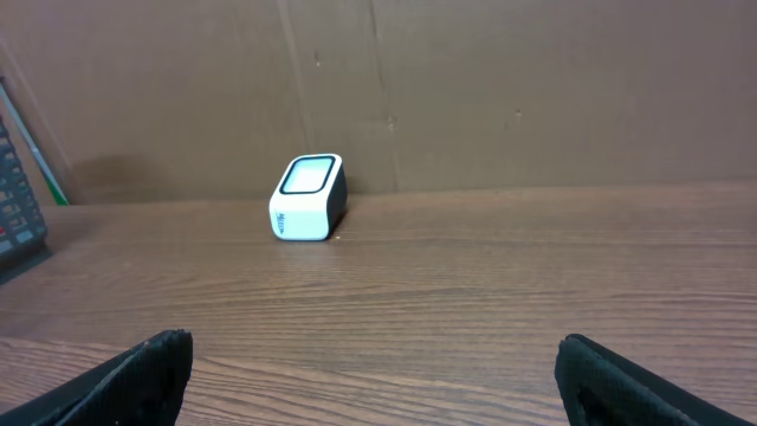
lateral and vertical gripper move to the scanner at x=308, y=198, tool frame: Left by 9.5 centimetres, down by 13.1 centimetres.
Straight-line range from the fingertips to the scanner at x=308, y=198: 44.5 centimetres.
